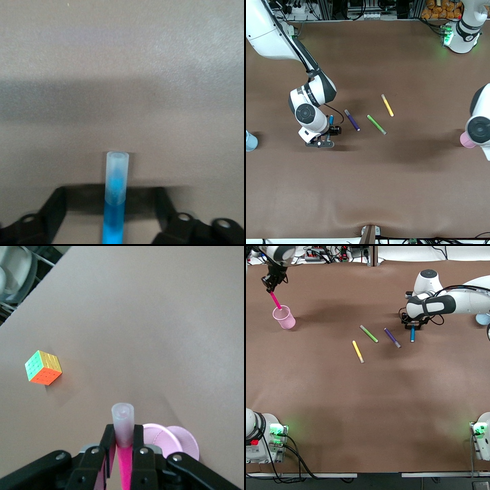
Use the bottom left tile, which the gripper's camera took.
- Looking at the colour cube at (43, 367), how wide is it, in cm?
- about 9.3 cm
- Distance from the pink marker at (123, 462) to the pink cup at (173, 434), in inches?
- about 4.3 in
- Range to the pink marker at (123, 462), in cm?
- about 16.2 cm
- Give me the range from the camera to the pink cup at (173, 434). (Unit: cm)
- about 25.4 cm
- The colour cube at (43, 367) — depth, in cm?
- about 47.8 cm
